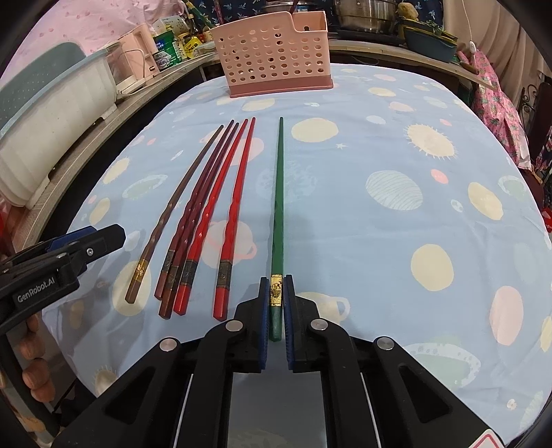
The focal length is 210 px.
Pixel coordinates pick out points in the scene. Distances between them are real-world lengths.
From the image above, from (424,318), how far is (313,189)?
0.126 metres

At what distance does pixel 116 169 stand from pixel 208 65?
0.571 meters

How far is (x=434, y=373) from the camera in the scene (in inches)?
3.04

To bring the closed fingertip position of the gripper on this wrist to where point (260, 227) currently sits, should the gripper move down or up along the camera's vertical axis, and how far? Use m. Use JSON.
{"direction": "up", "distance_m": 0.039}

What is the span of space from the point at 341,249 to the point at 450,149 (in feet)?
0.623

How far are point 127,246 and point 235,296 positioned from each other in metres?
0.132

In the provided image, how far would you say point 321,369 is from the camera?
0.062 metres

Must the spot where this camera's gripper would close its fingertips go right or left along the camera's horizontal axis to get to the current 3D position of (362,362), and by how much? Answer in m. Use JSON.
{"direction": "right", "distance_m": 0.028}

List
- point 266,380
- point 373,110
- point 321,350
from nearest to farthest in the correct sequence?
point 321,350
point 266,380
point 373,110

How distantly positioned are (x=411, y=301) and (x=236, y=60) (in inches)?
15.59

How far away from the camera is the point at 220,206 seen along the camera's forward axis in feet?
0.576

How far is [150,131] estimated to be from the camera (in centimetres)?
33.0

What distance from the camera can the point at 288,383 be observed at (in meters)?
0.096

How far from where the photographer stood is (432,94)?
258mm

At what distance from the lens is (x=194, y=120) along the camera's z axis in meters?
0.299

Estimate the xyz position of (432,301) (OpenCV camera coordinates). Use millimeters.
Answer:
(97, 44, 102)

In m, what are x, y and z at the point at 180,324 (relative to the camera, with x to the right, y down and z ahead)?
(-0.066, 0.063, 0.124)

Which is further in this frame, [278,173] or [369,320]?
[278,173]

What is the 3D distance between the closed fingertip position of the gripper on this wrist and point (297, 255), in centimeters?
2.6

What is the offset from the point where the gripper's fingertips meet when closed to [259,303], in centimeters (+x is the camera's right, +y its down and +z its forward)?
(-0.9, -0.5, -3.9)

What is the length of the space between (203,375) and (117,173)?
35.1cm

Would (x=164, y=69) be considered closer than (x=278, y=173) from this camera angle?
No

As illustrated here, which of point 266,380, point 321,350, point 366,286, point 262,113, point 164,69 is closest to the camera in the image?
point 321,350

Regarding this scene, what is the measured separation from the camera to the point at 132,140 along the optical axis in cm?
33.6

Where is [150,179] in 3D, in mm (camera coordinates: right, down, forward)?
(-159, -66, 228)

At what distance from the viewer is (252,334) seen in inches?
2.83
